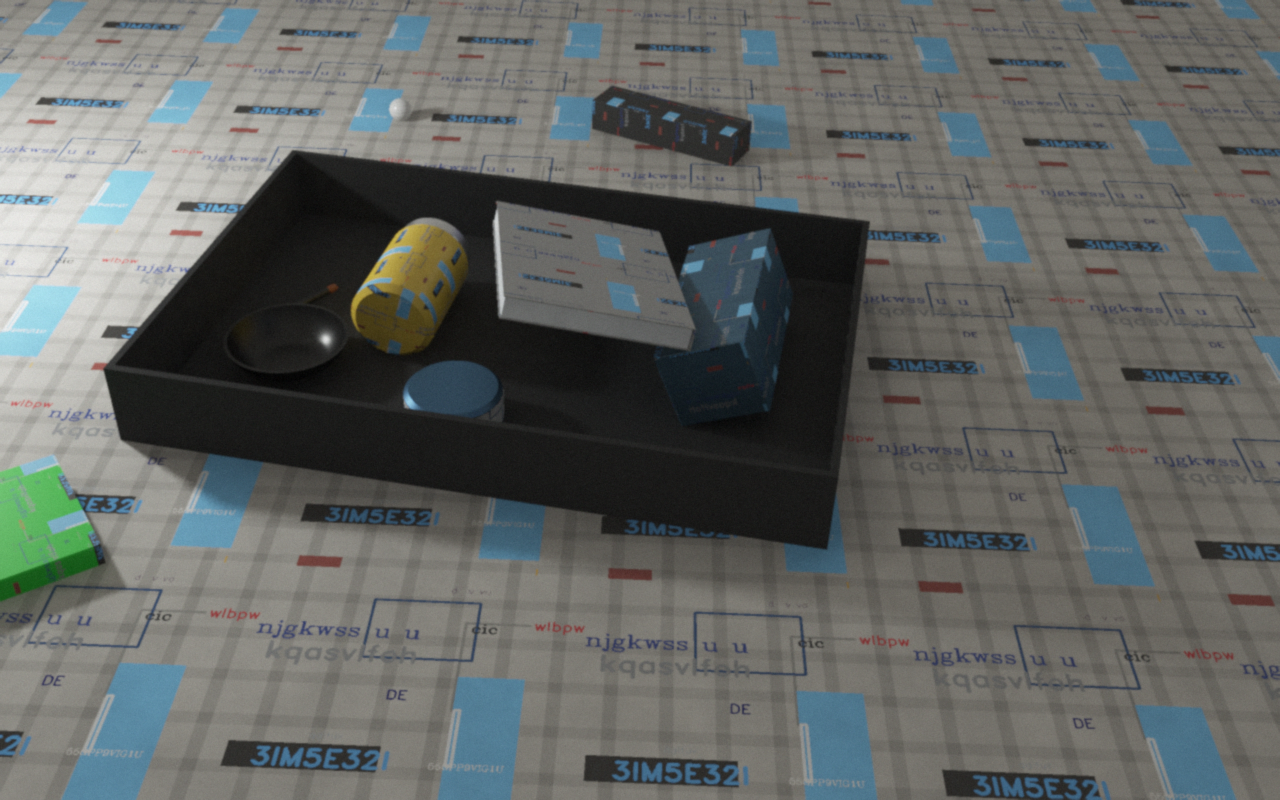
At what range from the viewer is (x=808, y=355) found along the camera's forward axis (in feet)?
4.290

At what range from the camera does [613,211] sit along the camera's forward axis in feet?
4.629

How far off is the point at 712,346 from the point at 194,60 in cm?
98.2

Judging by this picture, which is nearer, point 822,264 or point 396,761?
point 396,761

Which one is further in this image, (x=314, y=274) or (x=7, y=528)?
(x=314, y=274)

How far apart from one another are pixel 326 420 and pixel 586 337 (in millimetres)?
293

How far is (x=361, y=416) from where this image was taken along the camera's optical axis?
3.644 ft

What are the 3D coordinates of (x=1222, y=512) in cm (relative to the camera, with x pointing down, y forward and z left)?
(9.3, 115.2, -48.3)

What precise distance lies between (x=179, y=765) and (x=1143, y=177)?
1.244 m

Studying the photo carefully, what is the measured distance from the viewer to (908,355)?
131.8 centimetres

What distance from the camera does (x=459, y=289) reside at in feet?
4.385

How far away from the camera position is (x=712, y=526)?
3.637ft

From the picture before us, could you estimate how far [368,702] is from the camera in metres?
0.962

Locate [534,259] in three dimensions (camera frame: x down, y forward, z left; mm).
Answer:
(-123, 1215, 92)

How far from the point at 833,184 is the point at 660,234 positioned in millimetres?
272

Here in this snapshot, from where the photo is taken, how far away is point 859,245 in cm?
138.0

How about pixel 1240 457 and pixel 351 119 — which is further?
pixel 351 119
